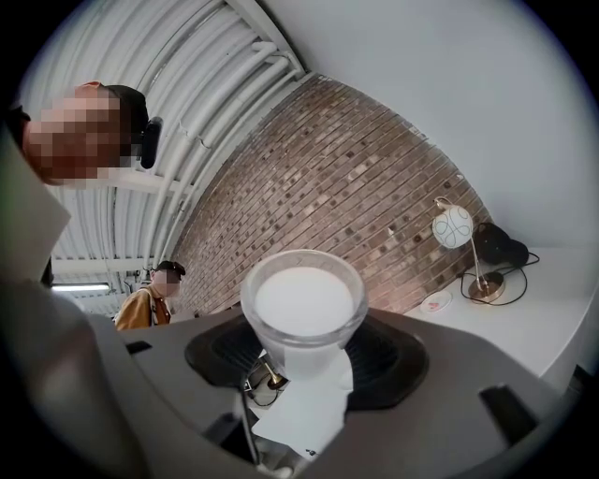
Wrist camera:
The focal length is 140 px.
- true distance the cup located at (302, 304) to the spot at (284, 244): 82.7 cm
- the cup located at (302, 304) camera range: 6.2 cm
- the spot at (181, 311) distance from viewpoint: 174.1 cm
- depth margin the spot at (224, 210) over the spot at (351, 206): 47.7 cm
